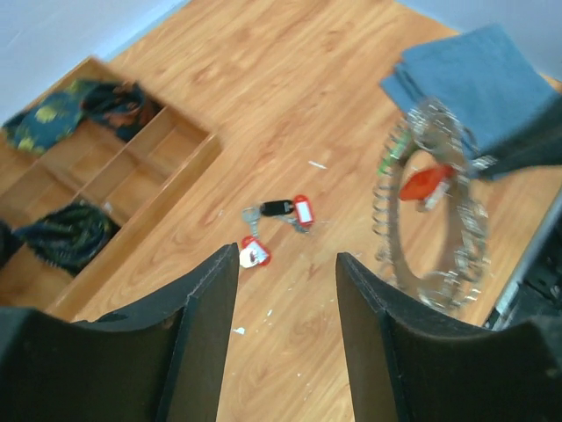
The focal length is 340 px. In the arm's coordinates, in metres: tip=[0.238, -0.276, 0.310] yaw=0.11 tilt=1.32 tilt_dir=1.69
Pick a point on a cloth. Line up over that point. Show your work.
Cloth: pixel (118, 105)
Spot straight below the gripper: (294, 334)
Error right in the image: about -0.250 m
Error up in the image: about 0.290 m
Image right, in the arm's axes = (cos(yaw), sin(yaw)) = (cos(0.11), sin(0.11)) = (0.994, 0.110)
Image up, in the arm's axes = (-sin(yaw), cos(yaw)) = (-0.110, 0.994)
Move = error right * image right + error up * image up = -0.250 * (0.994, 0.110) + 0.290 * (-0.110, 0.994) = (-0.280, 0.261) m
New position = tip + move = (0.238, -0.276) + (-0.280, 0.261) = (-0.042, -0.015) m
Distance to move = sqrt((-0.280)^2 + 0.261^2) = 0.383 m
Lined up before the move (within 0.02 m)? 0.383 >= 0.02, so no
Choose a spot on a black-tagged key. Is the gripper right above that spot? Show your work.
Black-tagged key: pixel (272, 208)
Spot straight below the gripper: (294, 334)
Error right in the image: about -0.031 m
Error up in the image: about 0.163 m
Image right, in the arm's axes = (cos(yaw), sin(yaw)) = (cos(0.11), sin(0.11)) = (0.994, 0.110)
Image up, in the arm's axes = (-sin(yaw), cos(yaw)) = (-0.110, 0.994)
Move = error right * image right + error up * image up = -0.031 * (0.994, 0.110) + 0.163 * (-0.110, 0.994) = (-0.049, 0.159) m
New position = tip + move = (0.238, -0.276) + (-0.049, 0.159) = (0.189, -0.117) m
Distance to move = sqrt((-0.049)^2 + 0.159^2) = 0.166 m
Lined up (within 0.02 m)? 0.166 >= 0.02, so no
